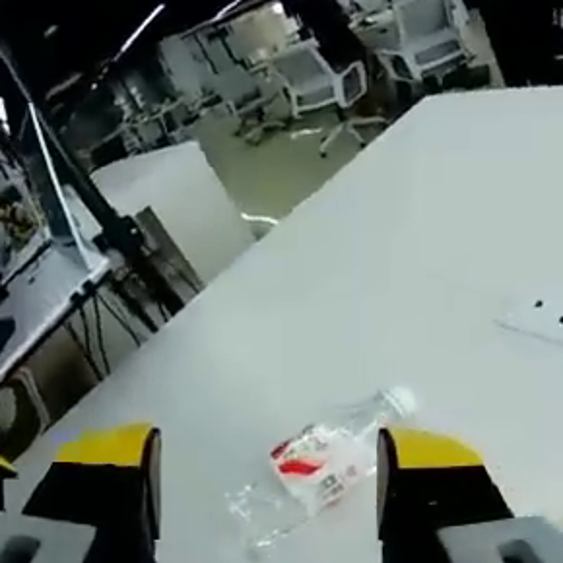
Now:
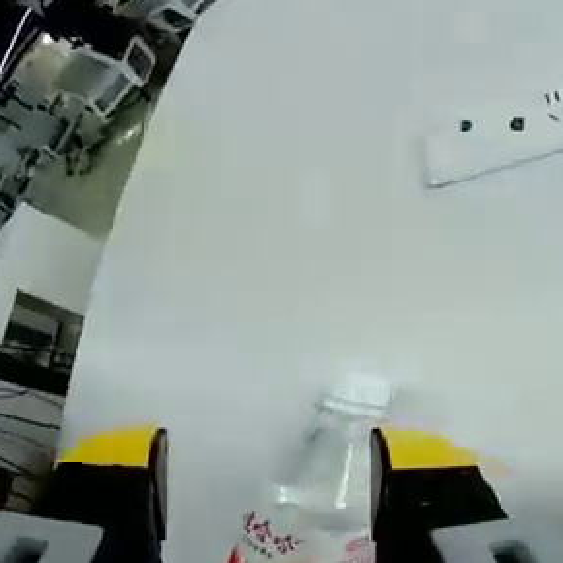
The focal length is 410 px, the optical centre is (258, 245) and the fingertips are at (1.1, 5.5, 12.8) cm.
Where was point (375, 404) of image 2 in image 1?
[406, 409]
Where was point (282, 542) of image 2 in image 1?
[322, 443]
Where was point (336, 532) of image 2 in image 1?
[352, 447]
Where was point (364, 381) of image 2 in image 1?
[405, 394]
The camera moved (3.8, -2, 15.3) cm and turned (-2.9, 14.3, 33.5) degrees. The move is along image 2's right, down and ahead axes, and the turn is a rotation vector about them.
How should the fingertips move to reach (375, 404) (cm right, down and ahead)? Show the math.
Same point in image 1: (406, 409)
Lens distortion: large, but it has little effect on this depth
With the camera's turn undone = (406, 409) rotated by (2.9, -14.3, -33.5) degrees = (355, 304)
Disparity in y = 304 - 404 = -100 px
Pixels from centre = 304 - 245 = 59 px
Depth = (focal length * move down - pixels from centre * move ahead) / disparity = (410 * (-2) - 59 * 15.3) / (-100) = (-820 - 902.7) / (-100) = -1722.7 / (-100) = 17.2 cm
Right of the camera: about 5.4 cm
Down from the camera: about 7.3 cm
From the fingertips = (right, down, depth) - fingertips = (5.4, 7.3, 17.2) - (1.1, 5.5, 12.8) = (4.3, 1.8, 4.4) cm
Between the fingers? no
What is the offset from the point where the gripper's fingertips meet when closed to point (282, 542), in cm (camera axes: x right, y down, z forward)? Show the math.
Same point in image 1: (322, 443)
Lens distortion: too large to triangulate
Depth: about 13.5 cm
Right of the camera: about 1.0 cm
Down from the camera: about 12.2 cm
From the fingertips = (right, down, depth) - fingertips = (1.0, 12.2, 13.5) - (1.1, 5.5, 12.8) = (-0.1, 6.7, 0.7) cm
Between the fingers? no
